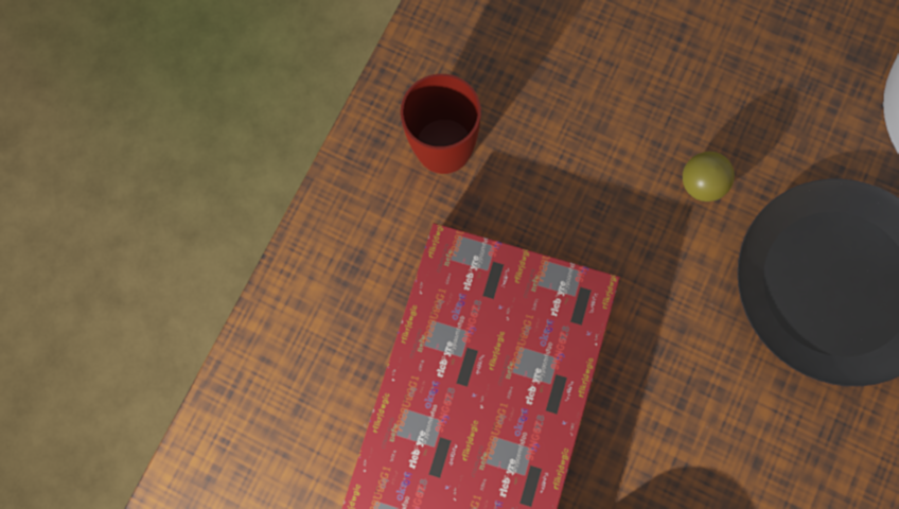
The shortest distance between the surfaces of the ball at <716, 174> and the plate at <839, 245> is 2.9cm.
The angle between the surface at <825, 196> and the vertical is 63 degrees.
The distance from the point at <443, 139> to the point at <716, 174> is 22.0cm.
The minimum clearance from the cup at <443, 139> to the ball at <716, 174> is 16.7cm.
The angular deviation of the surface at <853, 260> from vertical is 90 degrees.
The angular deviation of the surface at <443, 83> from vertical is 1 degree.
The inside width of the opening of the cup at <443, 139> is 5.6cm.
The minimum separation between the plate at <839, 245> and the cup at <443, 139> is 22.4cm.
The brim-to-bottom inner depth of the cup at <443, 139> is 7.5cm.
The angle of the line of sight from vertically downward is 13 degrees.
